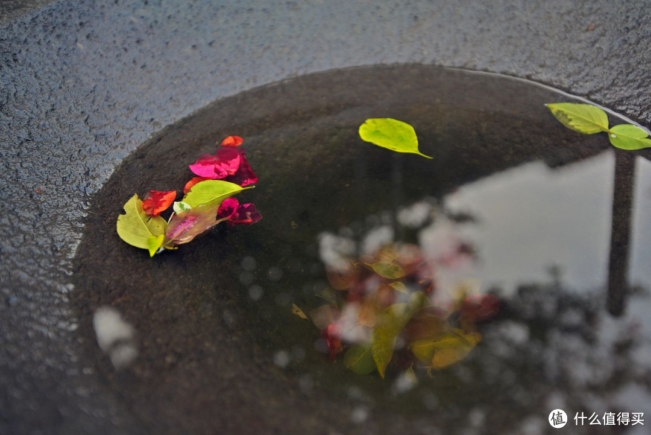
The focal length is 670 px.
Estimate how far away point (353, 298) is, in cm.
44.2
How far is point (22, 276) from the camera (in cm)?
42.8
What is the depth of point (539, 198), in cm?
50.0
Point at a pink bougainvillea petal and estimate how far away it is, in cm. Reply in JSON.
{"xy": [190, 224], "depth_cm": 46.6}
